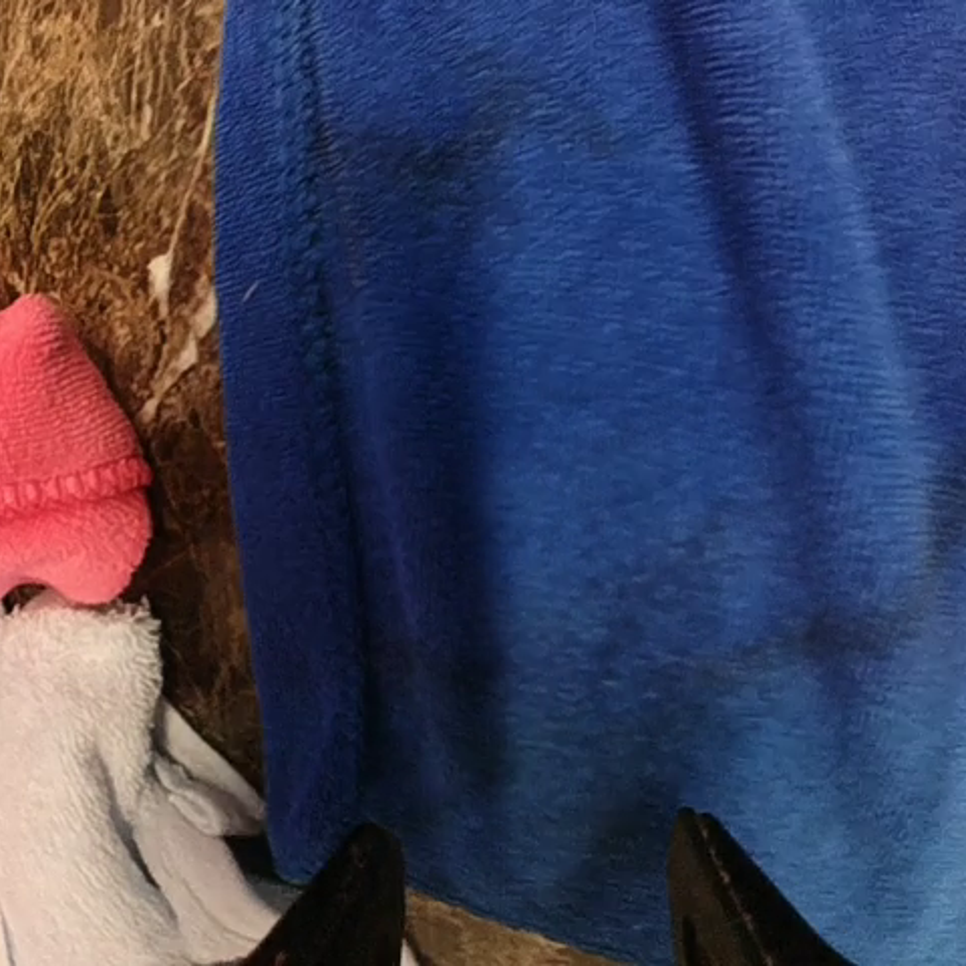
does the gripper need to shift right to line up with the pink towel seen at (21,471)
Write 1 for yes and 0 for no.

0

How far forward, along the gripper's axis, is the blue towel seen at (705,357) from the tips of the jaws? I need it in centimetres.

Roughly 1.8 cm ahead of the tips.

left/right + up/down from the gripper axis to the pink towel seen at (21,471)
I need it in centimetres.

You'd move 8.0 cm to the left and 5.3 cm up.

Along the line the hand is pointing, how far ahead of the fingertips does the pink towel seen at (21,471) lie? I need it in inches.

Roughly 0.7 in ahead of the tips.

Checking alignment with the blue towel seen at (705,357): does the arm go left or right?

Confirmed: right.

